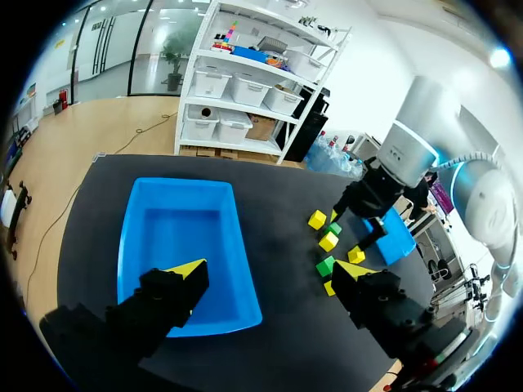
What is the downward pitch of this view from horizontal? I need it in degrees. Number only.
42
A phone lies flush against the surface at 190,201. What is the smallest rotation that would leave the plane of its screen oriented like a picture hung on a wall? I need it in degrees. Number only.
4
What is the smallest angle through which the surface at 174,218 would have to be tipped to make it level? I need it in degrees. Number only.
1
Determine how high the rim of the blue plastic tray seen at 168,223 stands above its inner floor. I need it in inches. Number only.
2.5
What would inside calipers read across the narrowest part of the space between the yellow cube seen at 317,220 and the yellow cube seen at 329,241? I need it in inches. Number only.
1.1
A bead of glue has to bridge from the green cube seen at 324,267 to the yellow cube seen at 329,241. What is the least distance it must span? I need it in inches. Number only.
1.4
